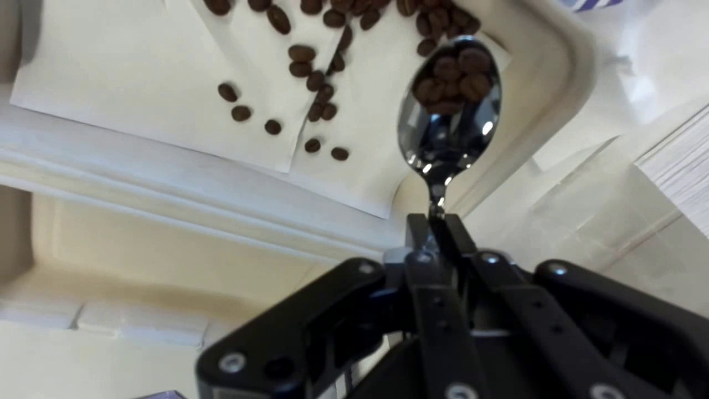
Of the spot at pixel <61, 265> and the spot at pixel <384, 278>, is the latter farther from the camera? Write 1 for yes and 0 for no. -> 0
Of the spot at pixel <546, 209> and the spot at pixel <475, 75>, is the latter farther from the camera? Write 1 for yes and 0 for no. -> 0
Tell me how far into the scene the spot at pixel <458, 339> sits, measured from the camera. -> 84 mm
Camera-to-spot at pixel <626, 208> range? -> 296 mm
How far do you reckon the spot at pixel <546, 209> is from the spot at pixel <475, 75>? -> 183 mm
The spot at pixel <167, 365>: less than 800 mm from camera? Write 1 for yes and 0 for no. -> 1
